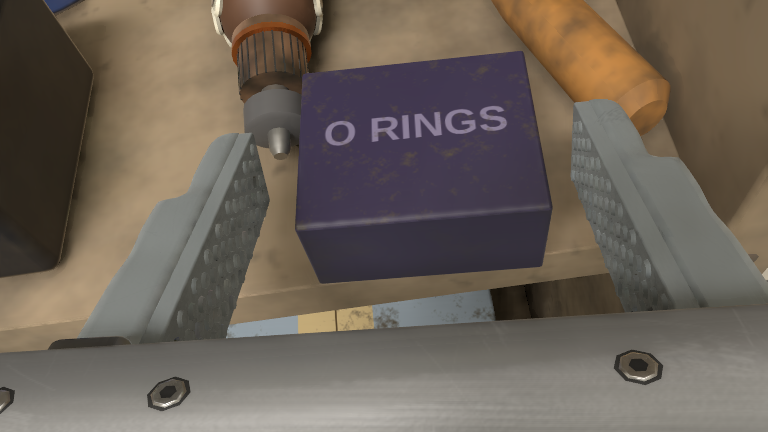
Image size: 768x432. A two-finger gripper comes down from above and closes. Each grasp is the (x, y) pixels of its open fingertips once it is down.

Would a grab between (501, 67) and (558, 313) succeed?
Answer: Yes

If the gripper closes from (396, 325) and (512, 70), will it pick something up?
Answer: Yes

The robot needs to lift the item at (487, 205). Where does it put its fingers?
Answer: [[278, 195], [573, 172]]

